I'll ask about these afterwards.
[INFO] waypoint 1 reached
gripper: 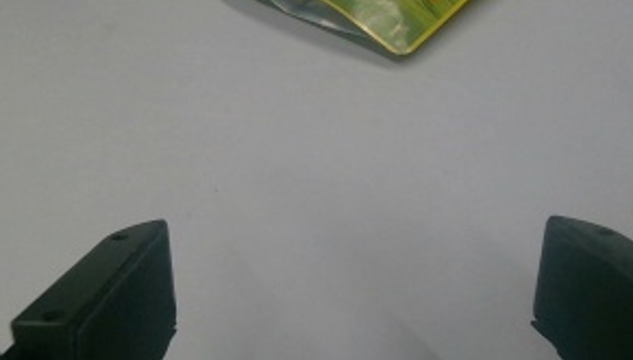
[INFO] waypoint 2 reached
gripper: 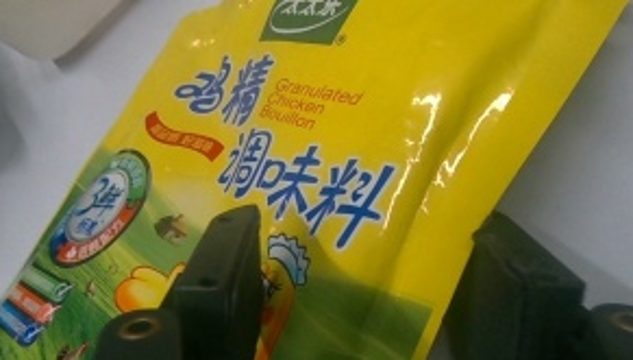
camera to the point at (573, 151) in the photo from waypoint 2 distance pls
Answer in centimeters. 11.1 cm
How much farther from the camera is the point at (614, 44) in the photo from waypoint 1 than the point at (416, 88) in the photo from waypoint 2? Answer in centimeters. 11.1 cm
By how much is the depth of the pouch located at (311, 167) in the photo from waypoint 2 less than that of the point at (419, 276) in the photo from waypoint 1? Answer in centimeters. 4.2 cm
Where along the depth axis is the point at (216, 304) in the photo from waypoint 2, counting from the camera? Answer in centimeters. 7.0 cm
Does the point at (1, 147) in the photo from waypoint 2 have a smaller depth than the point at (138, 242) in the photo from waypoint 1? nope
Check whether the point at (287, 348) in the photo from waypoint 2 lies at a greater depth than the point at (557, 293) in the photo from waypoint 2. yep
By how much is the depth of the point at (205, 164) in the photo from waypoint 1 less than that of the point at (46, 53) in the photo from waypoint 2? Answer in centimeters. 5.3 cm
